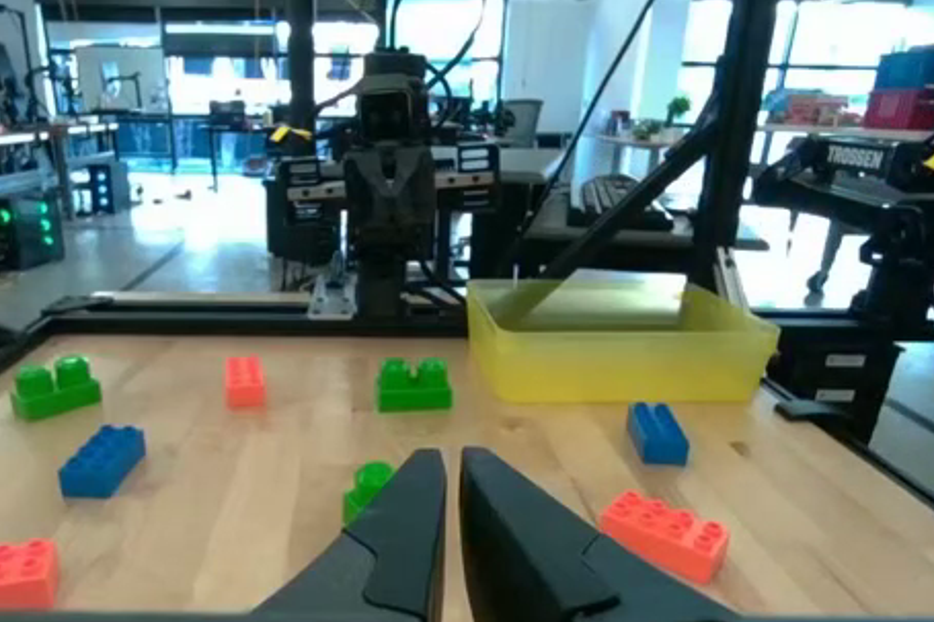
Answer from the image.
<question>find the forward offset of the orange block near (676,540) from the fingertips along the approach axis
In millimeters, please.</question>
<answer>218 millimeters along the approach axis.</answer>
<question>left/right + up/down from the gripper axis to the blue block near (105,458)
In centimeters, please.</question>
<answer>Go 19.8 centimeters left and 14.9 centimeters down.</answer>
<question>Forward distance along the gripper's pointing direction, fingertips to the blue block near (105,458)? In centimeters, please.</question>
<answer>29.7 centimeters ahead.</answer>
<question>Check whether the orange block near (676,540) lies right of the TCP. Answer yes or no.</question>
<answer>Yes.</answer>
